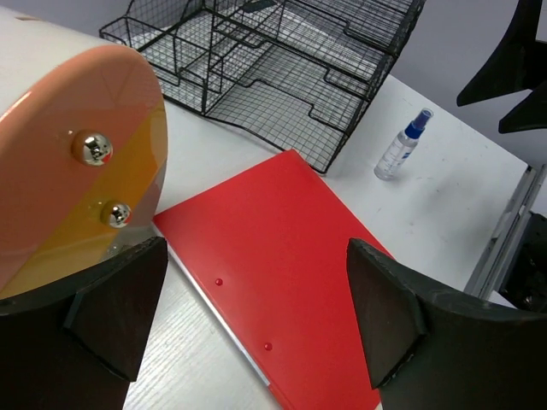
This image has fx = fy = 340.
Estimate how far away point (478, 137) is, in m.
0.67
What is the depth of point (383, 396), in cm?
10.1
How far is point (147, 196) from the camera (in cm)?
34.2
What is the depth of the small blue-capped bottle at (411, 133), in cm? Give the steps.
Actual span ≈ 12.7 cm
Edges: (379, 177), (429, 110)
Apparent span = √((429 - 379)² + (177 - 110)²) = 84 px
Depth = focal length × actual span / apparent span = 340 × 12.7 / 84 = 51.4 cm
